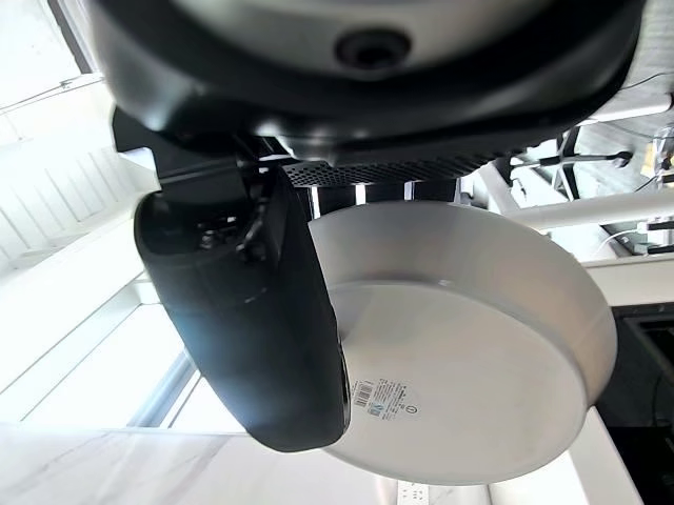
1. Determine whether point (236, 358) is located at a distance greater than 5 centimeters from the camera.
Yep
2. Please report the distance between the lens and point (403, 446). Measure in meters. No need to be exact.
0.18 meters
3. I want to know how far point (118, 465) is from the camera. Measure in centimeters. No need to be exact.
85 centimeters
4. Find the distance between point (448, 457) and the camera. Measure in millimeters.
178 millimeters
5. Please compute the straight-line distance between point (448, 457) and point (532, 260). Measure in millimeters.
121 millimeters
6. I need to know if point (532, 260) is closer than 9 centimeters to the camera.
Nope
